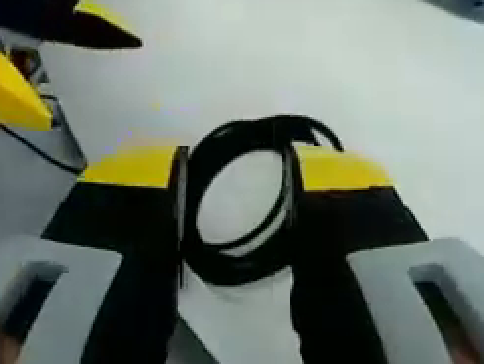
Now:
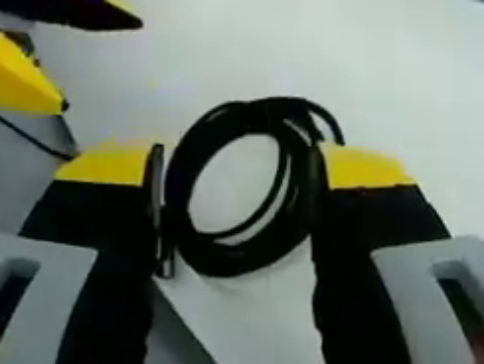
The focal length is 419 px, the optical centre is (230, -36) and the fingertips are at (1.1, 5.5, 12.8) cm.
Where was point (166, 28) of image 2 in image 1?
[171, 48]
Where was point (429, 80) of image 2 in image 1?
[427, 98]
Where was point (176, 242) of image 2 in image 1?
[184, 253]
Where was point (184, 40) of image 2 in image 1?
[189, 60]
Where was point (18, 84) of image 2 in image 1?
[13, 101]
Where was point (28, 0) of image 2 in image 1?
[34, 19]
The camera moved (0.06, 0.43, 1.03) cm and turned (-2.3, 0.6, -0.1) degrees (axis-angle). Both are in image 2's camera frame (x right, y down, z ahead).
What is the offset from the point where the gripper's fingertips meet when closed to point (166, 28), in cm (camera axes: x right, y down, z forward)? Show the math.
Match in image 1: (171, 48)
Lens distortion: small
Corrected for the turn = (171, 48) rotated by (2.3, -0.6, 0.1) degrees = (167, 31)
Parallax in y = 31 - 28 = 3 px, too small to triangulate
Depth by eye ≈ 35.6 cm
Right of the camera ≈ -5.5 cm
Down from the camera ≈ 5.6 cm
Offset = (right, down, depth) - fingertips = (-5.5, 5.6, 35.6) - (1.1, 5.5, 12.8) = (-6.6, 0.1, 22.8) cm
Between the fingers? no
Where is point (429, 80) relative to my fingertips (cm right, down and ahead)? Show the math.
Match in image 1: (427, 98)
Lens distortion: too large to triangulate
Depth by eye ≈ 19.5 cm
Right of the camera ≈ 10.4 cm
Down from the camera ≈ 6.0 cm
Offset = (right, down, depth) - fingertips = (10.4, 6.0, 19.5) - (1.1, 5.5, 12.8) = (9.3, 0.5, 6.7) cm
Between the fingers? no
